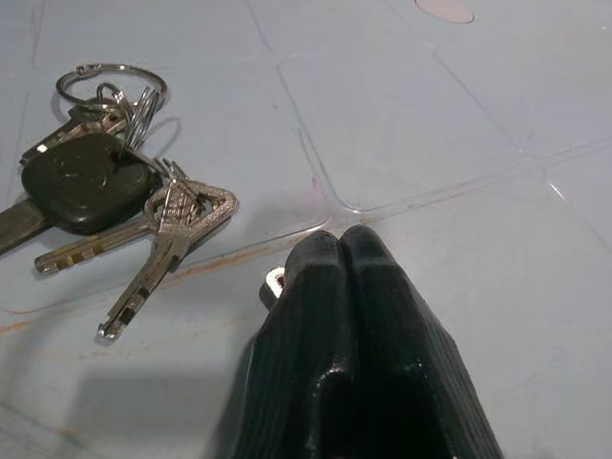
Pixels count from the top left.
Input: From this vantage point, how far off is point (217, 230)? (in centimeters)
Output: 12.3 centimeters.
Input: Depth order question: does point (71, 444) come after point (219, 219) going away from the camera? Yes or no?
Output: No.
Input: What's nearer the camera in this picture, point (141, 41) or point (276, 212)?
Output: Point (276, 212).
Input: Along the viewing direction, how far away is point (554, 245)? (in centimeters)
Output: 14.5 centimeters.
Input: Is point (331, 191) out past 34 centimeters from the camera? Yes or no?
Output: No.
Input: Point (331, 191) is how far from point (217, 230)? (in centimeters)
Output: 4.4 centimeters.
